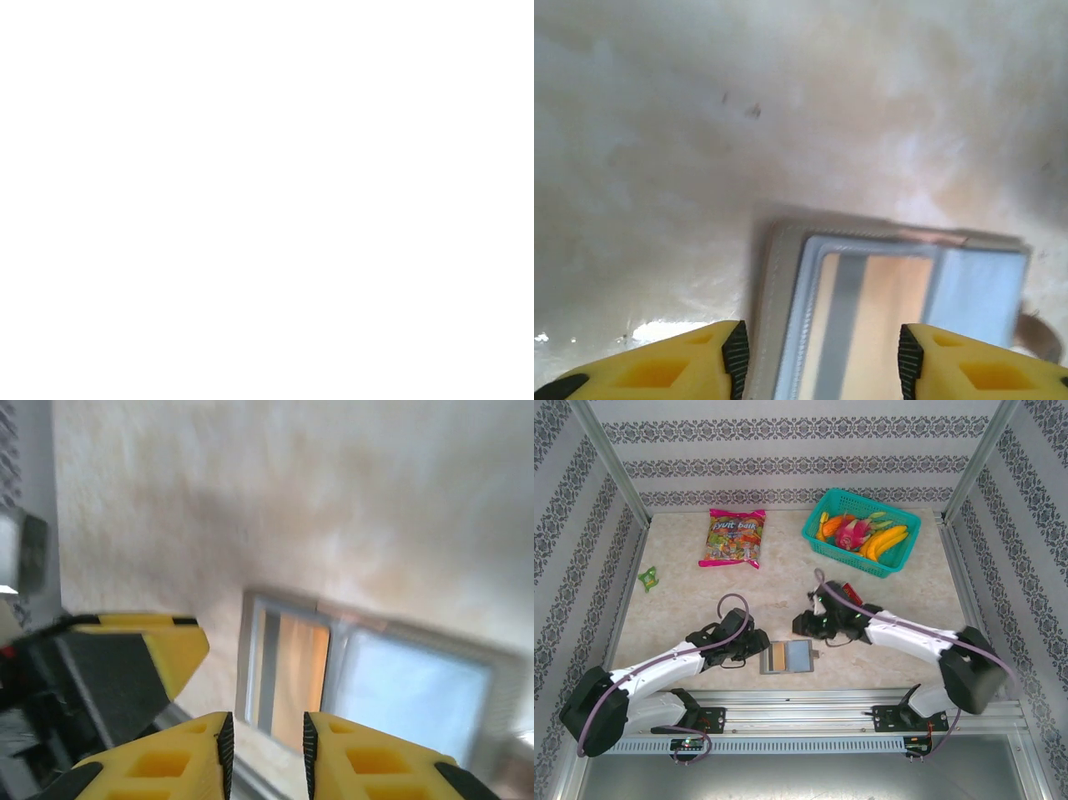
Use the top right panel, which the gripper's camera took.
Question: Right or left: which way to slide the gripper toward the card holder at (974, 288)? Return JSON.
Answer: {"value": "right"}

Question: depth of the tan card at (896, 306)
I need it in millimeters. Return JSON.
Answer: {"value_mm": 157}

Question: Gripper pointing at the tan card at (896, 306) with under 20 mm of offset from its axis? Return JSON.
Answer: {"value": false}

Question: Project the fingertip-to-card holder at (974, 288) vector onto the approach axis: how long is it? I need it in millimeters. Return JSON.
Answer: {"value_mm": 79}

